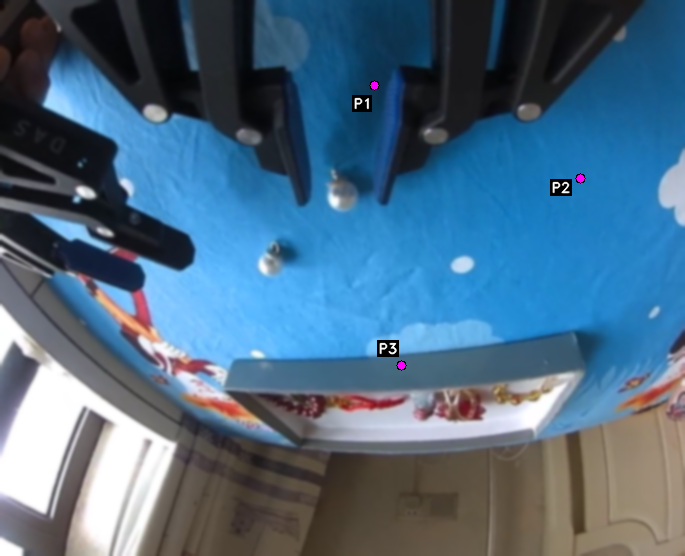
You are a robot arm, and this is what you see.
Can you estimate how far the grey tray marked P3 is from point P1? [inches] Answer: 7.2 inches
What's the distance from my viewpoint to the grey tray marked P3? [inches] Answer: 8.7 inches
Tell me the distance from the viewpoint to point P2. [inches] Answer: 4.4 inches
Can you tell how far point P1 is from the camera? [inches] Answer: 4.2 inches
